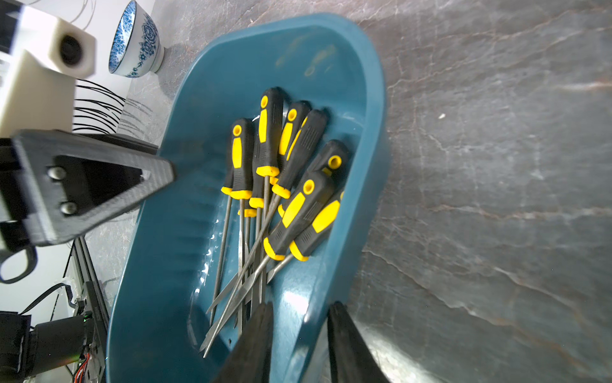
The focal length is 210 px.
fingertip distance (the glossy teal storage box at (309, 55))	119 mm
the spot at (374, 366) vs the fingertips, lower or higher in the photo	lower
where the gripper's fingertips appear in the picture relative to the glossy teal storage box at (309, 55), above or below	below
